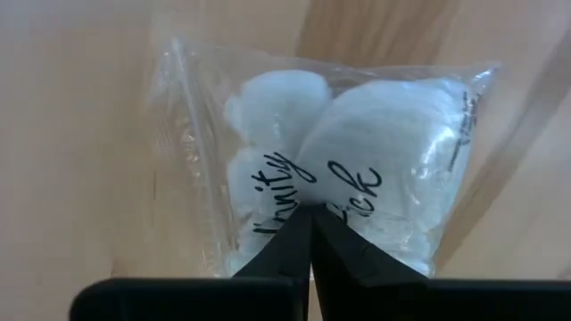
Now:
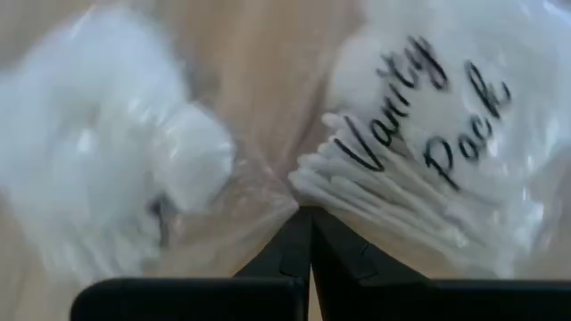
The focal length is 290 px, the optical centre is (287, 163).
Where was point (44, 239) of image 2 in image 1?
out of view
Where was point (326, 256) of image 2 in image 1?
on the gripper
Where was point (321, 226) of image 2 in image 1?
on the gripper
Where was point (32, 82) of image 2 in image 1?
out of view
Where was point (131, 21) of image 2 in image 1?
out of view
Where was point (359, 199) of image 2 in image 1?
out of view
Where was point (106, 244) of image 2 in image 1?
out of view
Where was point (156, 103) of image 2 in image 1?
out of view
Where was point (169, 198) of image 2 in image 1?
out of view
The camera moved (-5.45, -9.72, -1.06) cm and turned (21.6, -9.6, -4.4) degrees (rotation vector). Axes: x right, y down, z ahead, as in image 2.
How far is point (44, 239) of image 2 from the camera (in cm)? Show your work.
In image 1: out of view, so can't triangulate
Estimated depth: about 11.8 cm
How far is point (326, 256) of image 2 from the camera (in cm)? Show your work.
In image 1: it moves with the camera, so can't triangulate
Estimated depth: about 7.9 cm
